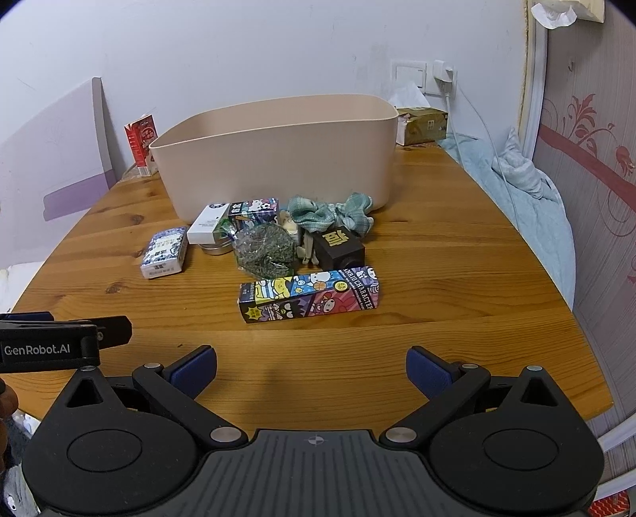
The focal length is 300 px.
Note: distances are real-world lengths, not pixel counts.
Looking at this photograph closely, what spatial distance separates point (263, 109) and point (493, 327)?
1.432 ft

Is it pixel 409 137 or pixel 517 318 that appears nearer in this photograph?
pixel 517 318

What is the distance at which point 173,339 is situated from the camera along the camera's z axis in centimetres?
23.2

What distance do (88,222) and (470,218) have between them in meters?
0.63

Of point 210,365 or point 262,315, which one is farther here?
point 262,315

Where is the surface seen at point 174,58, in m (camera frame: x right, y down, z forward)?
(-0.355, -0.554, 0.527)

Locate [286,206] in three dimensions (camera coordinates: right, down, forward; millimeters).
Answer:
(-34, -82, 327)

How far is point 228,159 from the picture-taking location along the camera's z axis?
28.0 centimetres

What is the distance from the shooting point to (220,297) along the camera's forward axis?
0.866 ft

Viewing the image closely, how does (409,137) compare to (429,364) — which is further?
(409,137)

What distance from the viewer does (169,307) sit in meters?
0.26

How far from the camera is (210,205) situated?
32.4 cm

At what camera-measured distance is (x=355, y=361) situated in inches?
8.18

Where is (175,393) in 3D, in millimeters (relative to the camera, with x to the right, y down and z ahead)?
(-39, 32, 72)

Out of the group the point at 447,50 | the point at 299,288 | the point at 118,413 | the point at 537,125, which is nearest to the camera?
the point at 118,413

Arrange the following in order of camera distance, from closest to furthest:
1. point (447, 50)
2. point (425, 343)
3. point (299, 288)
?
point (425, 343) < point (299, 288) < point (447, 50)

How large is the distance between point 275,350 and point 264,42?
0.69 meters

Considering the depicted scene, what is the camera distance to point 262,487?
42 millimetres

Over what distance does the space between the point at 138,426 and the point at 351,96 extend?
47.7 cm

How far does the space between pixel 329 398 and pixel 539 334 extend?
0.615ft

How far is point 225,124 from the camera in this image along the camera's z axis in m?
0.43

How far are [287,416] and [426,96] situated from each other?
75.5 cm

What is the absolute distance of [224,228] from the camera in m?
0.28
